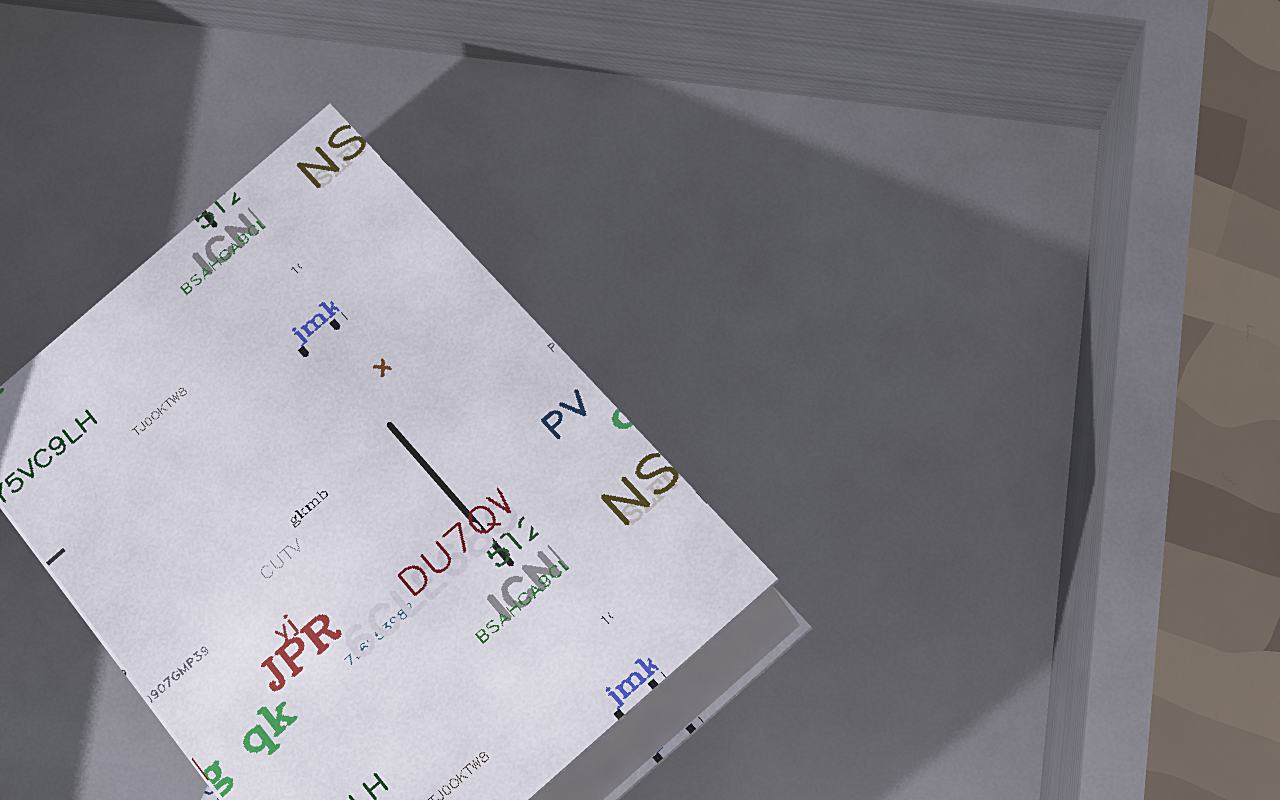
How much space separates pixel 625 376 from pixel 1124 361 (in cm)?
13.1

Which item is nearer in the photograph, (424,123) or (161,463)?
(161,463)

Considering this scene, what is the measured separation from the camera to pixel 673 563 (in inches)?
24.74

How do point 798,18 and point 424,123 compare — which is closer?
point 798,18

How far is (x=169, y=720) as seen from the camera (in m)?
0.649

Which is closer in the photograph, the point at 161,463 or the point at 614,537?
the point at 614,537

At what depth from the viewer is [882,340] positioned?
2.406 feet

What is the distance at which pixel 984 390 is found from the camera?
0.730m

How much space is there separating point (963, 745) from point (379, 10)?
222 millimetres

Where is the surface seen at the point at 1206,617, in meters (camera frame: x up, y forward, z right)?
(-0.051, 0.719, 0.134)

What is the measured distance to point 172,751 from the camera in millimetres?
708

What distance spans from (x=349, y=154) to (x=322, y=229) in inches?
0.78

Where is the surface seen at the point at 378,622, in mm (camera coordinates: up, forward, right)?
(-47, 644, -55)

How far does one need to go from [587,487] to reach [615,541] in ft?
0.048

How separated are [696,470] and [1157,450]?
0.399 ft

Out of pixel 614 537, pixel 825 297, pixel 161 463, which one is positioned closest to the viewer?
pixel 614 537

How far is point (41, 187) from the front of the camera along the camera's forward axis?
0.743 m

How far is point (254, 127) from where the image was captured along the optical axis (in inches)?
29.42

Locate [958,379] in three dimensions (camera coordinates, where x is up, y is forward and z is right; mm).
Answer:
(5, 731, 76)

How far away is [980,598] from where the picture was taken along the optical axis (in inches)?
28.25

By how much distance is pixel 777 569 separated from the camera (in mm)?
719

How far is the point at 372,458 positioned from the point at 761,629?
0.311 feet

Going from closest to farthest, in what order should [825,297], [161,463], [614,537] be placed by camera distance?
1. [614,537]
2. [161,463]
3. [825,297]
